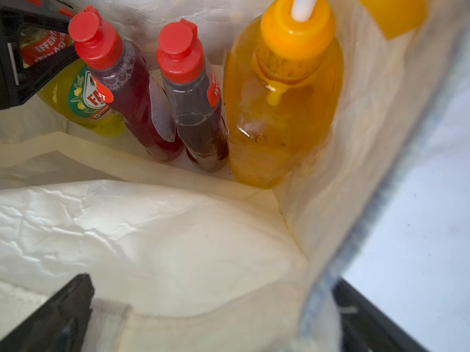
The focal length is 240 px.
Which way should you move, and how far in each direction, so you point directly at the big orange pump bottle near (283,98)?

Right by 4.4 centimetres, up by 5.3 centimetres.

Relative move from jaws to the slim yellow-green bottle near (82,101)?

Left by 12.4 centimetres, up by 2.6 centimetres, forward by 17.0 centimetres.

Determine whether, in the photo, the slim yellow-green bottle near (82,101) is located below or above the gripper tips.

Above.

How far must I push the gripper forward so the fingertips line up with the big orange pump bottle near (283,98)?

7.7 centimetres.

